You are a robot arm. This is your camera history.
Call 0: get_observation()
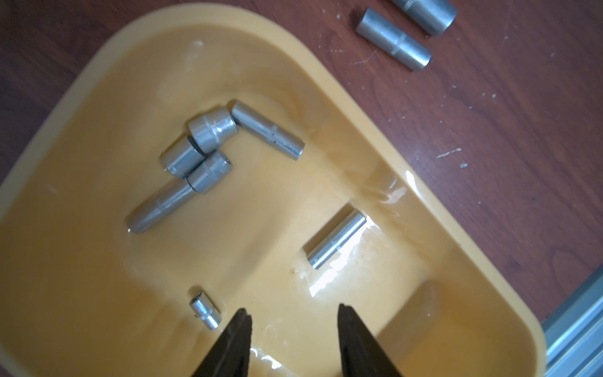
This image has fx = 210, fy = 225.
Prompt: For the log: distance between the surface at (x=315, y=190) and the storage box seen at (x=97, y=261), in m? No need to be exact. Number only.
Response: 0.13

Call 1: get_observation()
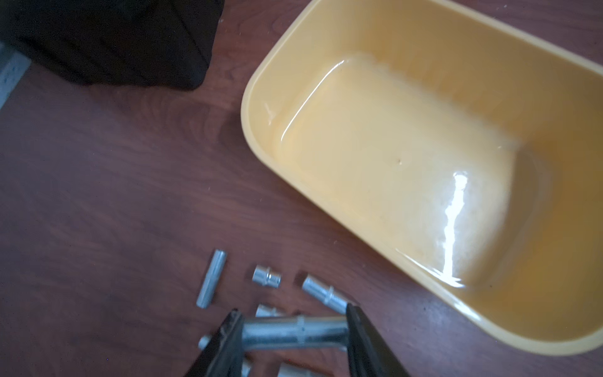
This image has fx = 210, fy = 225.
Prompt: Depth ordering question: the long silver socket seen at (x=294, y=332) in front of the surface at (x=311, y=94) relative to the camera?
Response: Yes.

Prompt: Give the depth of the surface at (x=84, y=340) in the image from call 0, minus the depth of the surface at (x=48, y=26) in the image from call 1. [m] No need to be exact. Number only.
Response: -0.07

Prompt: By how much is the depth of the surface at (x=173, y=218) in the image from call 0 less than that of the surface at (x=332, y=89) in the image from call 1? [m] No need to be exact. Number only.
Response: 0.08

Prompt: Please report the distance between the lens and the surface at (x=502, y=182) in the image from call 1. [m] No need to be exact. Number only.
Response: 0.18

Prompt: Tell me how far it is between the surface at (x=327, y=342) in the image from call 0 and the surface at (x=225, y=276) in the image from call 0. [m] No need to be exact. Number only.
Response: 0.10

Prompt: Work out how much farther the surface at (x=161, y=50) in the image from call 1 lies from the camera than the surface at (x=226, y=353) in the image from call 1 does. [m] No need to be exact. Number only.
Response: 0.12

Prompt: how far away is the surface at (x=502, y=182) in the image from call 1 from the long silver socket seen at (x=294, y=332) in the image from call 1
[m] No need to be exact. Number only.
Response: 0.21

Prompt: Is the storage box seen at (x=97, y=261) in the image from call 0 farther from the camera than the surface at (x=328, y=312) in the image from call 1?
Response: No.

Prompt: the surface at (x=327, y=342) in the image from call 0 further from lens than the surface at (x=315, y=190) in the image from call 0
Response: Yes.

